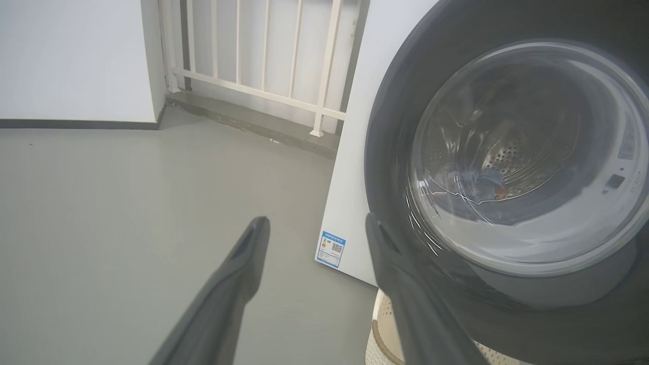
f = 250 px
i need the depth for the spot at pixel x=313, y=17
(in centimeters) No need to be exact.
119 cm
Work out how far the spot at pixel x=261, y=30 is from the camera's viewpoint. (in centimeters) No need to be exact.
127 cm
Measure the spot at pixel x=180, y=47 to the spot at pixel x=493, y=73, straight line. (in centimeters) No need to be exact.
174 cm
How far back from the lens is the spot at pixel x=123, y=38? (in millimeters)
1073 mm
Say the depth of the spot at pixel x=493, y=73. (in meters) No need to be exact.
0.39 m
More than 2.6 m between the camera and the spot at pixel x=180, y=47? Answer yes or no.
no
